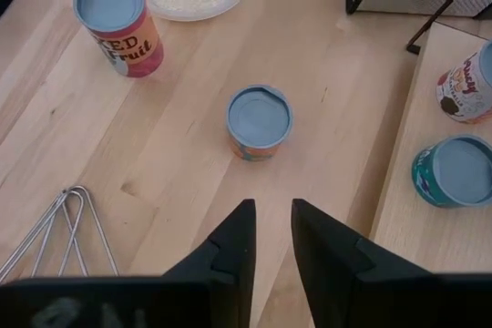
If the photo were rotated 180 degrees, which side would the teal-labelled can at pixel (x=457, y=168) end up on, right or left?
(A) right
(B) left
B
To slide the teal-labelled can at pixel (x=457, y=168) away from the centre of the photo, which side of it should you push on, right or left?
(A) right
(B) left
B
